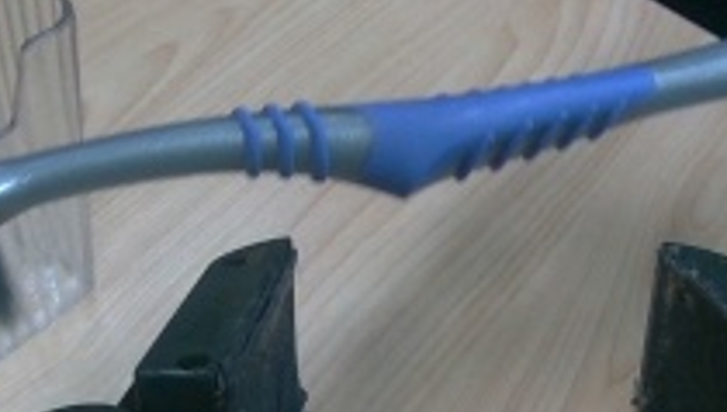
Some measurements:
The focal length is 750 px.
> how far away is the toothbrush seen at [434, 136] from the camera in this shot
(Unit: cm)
8.6 centimeters
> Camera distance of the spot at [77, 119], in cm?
19.4 centimeters
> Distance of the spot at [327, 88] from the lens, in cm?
33.1 centimeters
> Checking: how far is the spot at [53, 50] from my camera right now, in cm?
17.0 centimeters
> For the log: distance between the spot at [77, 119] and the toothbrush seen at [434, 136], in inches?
5.3 inches
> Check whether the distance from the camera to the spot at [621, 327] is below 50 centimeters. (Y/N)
Y
